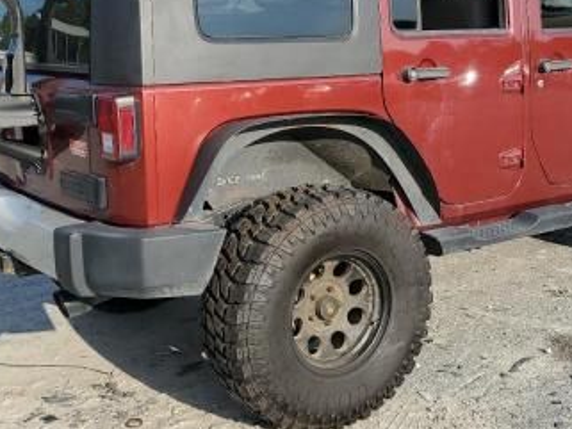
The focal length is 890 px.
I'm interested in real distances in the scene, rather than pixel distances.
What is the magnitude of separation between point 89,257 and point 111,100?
555 millimetres

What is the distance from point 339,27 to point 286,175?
640 mm

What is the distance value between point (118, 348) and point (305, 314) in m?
1.30

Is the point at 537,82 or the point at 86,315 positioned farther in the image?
the point at 86,315

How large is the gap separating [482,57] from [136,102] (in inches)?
64.0

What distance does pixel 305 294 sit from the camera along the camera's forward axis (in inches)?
136

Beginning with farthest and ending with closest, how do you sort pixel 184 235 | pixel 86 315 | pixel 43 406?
pixel 86 315 > pixel 43 406 > pixel 184 235

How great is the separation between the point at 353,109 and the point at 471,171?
2.44ft

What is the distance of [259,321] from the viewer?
318 cm

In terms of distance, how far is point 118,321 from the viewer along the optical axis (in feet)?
15.7

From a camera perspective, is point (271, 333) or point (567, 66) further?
point (567, 66)

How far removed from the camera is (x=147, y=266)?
10.2ft

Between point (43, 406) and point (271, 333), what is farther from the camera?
point (43, 406)

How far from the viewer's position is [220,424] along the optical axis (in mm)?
3560

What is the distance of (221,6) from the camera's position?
324 cm

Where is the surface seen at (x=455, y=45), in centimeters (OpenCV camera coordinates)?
(74, -74, 381)

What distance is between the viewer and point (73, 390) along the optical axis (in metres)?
3.94

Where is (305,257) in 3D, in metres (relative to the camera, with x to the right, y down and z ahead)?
(0.07, 0.15, 3.24)

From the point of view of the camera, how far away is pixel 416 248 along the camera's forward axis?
3.52 meters

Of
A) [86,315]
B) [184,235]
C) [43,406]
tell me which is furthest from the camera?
[86,315]

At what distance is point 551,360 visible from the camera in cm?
401

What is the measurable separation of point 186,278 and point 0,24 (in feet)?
6.26

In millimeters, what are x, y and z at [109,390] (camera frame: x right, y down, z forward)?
(-747, 749, 3924)
